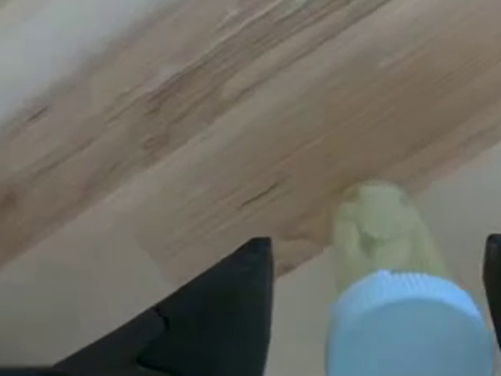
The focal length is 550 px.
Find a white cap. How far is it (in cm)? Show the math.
Pixel: (412, 353)
Edge pixels: (327, 354), (493, 354)
Apparent size = 493 - 327 = 166 px
True size ~ 2.6 cm
Depth = focal length * true size / apparent size = 550 * 2.6 / 166 = 8.6 cm
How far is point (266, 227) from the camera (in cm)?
14.1
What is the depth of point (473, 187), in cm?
14.0
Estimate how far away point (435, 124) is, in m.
0.135
